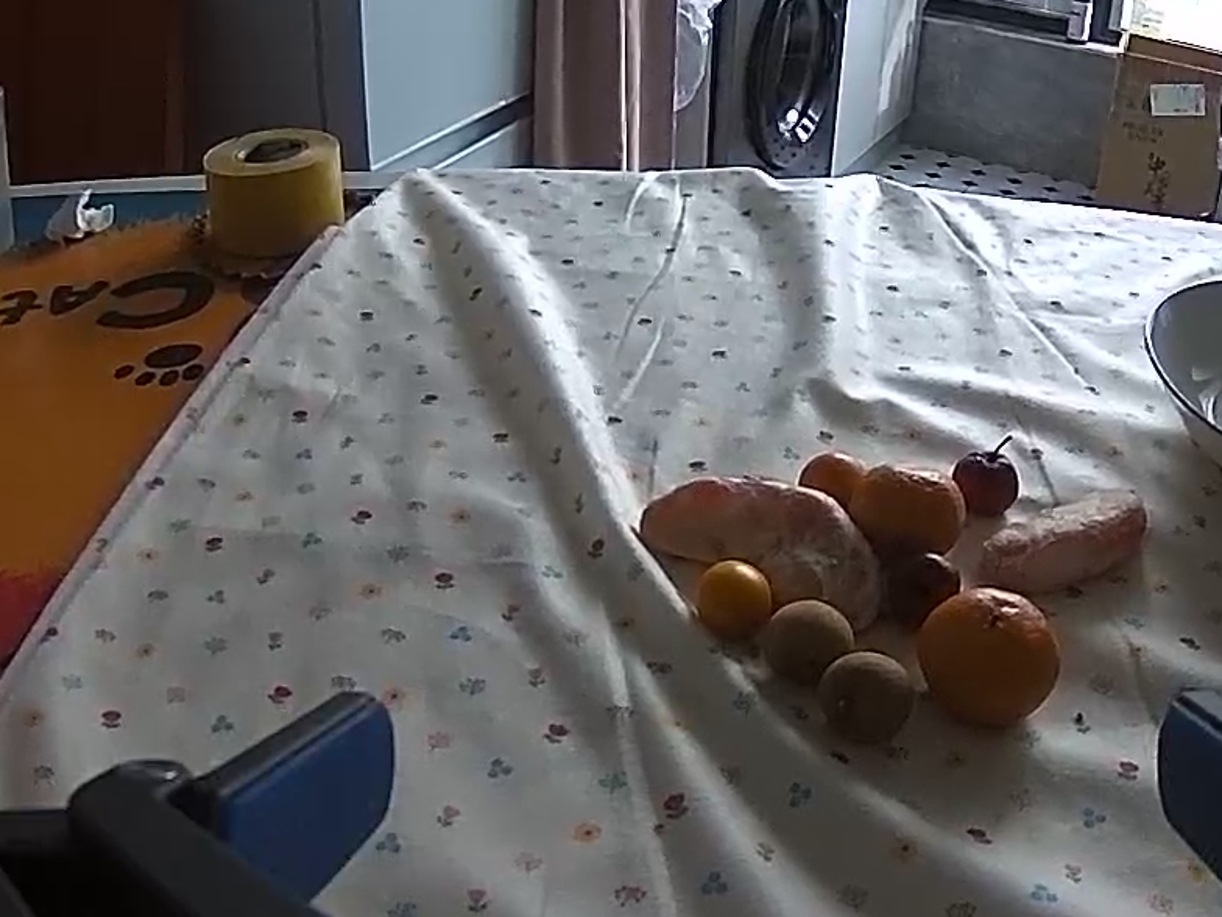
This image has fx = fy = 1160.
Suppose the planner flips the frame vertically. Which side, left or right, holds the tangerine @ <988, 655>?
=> right
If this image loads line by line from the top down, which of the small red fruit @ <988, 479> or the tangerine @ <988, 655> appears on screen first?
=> the small red fruit
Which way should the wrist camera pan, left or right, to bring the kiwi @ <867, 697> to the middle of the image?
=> right
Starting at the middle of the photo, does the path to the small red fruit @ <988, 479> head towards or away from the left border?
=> away from
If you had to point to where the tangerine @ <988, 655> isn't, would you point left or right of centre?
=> left
